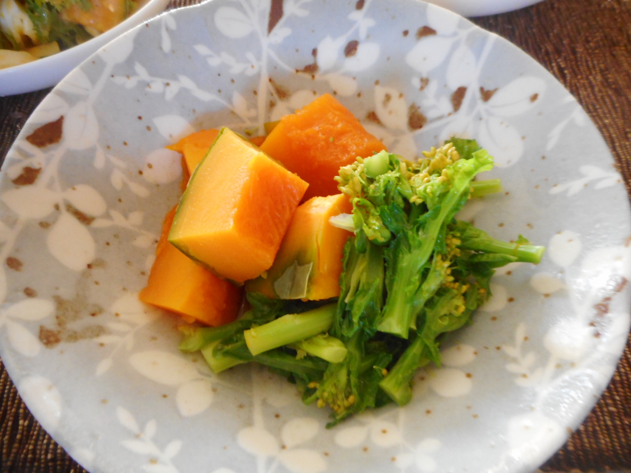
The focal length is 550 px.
The orange kabocha chunk near x=235, y=209 and the green stem near x=290, y=329 are 3.7 cm apart.
To grasp the orange kabocha chunk near x=235, y=209, the gripper must open about 3.1 cm.
The camera sees the green stem near x=290, y=329 at a depth of 15.3 cm.
Measured across, the green stem near x=290, y=329 comes to 0.8 cm.
In this image, the depth of the orange kabocha chunk near x=235, y=209 is roughly 15.1 cm.
